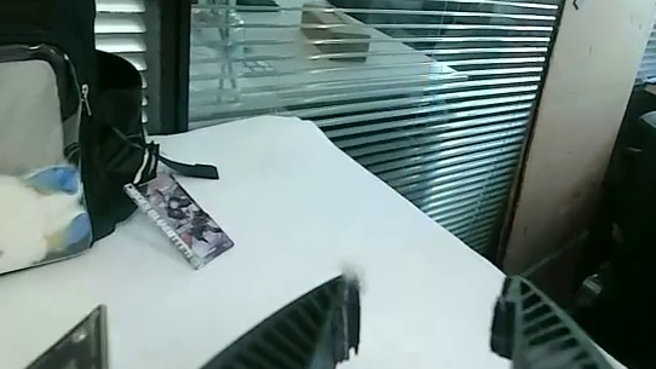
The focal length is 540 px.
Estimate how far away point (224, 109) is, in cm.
75.0
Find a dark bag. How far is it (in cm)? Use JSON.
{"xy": [67, 91], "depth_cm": 39.9}
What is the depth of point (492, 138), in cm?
121.9
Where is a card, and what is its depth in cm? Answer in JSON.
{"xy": [178, 223], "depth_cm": 49.4}
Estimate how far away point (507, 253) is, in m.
1.285
